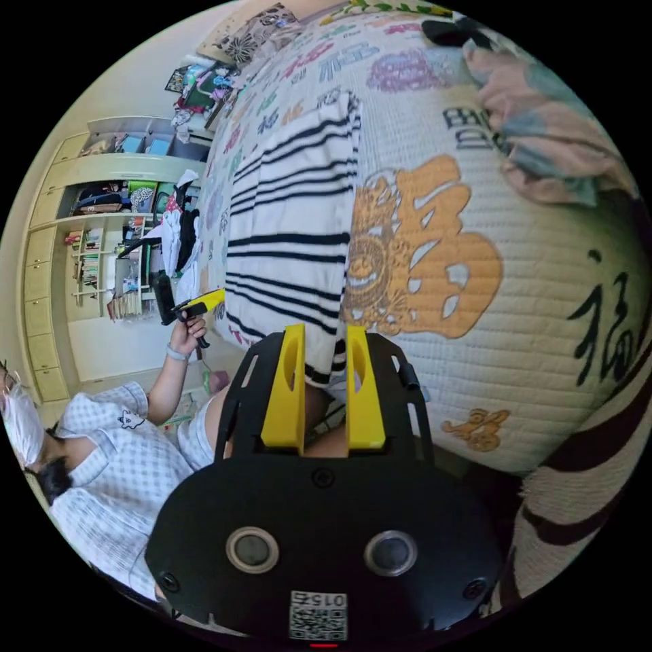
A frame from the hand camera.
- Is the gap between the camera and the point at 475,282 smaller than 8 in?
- yes
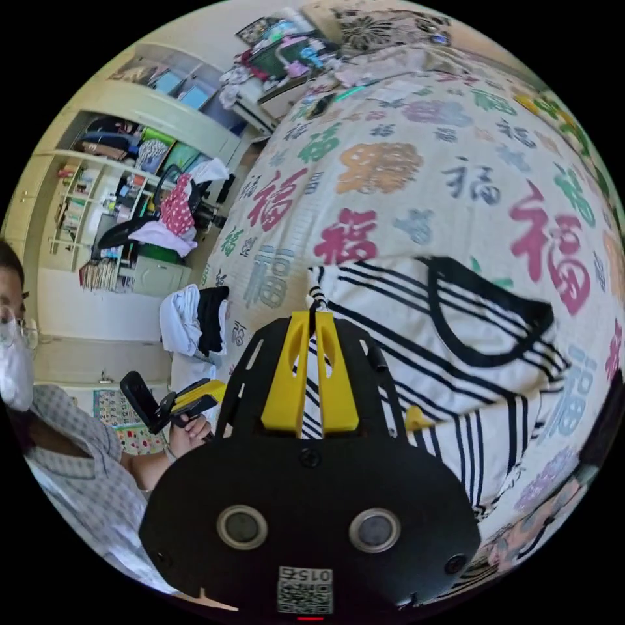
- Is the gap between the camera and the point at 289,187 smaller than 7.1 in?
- no
